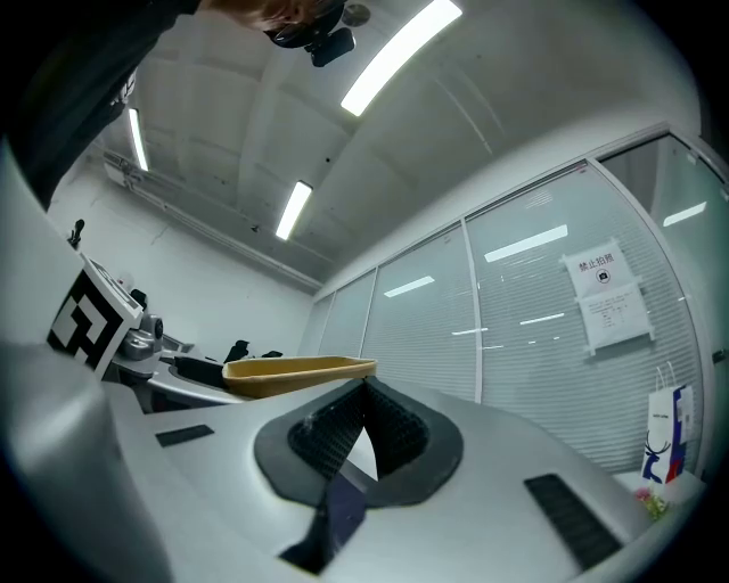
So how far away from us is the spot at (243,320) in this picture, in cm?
279.6 centimeters

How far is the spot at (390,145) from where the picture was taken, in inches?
68.6 inches

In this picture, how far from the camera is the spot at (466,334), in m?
0.866 meters

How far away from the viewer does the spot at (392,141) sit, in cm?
169.7 centimeters

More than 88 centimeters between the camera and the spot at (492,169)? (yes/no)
Yes

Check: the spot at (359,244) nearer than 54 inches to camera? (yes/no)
No

